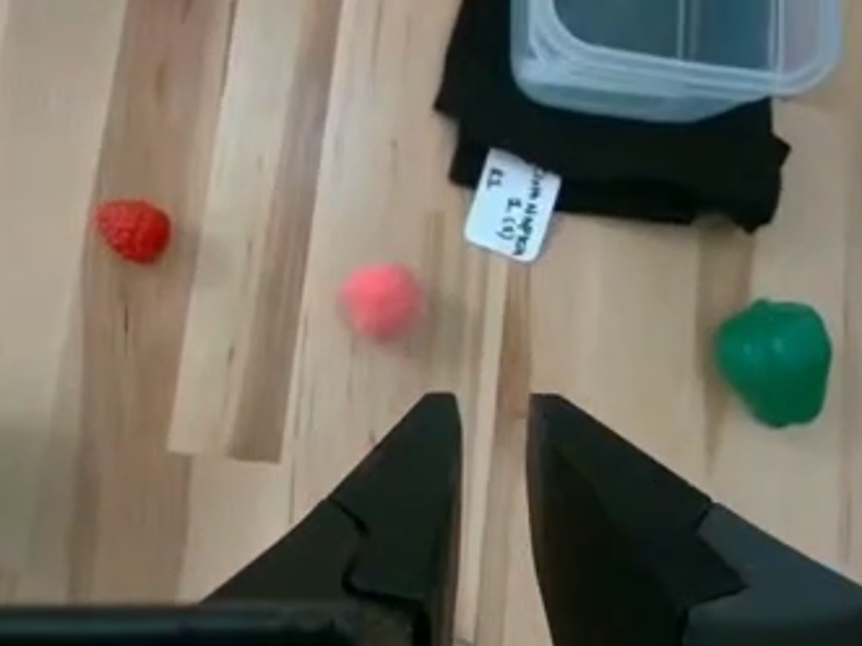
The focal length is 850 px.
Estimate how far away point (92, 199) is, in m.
0.336
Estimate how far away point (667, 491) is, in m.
0.078
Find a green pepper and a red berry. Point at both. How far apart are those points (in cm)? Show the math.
Green pepper: at (774, 352), depth ≈ 35.8 cm
Red berry: at (131, 222), depth ≈ 31.9 cm
Offset across the image ≈ 26.5 cm
Depth offset = 35.8 − 31.9 = 3.9 cm
Distance = √(offset across the image² + depth offset²) = √(26.5² + 3.9²) = 26.8 cm
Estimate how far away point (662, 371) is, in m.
0.389
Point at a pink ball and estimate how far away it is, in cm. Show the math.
Pixel: (381, 287)
Opposite edges: (342, 302), (420, 302)
Apparent size = 420 − 342 = 78 px
Actual size ≈ 3.1 cm
Depth = focal length × actual size / apparent size = 850 × 3.1 / 78 = 33.8 cm
